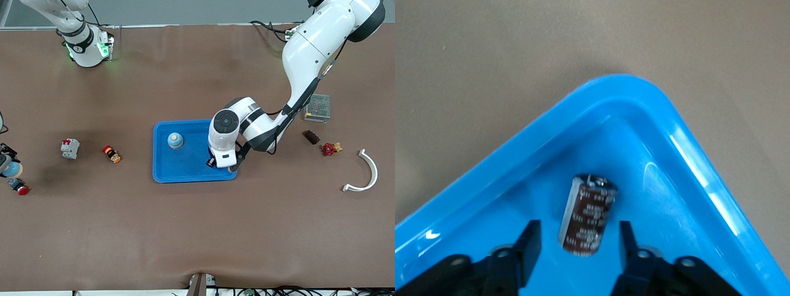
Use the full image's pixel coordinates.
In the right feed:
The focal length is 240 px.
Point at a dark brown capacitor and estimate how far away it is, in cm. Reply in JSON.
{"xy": [587, 214], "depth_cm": 14.4}
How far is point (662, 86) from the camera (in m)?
0.159
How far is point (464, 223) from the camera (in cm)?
17.1
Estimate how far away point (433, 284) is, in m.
0.092
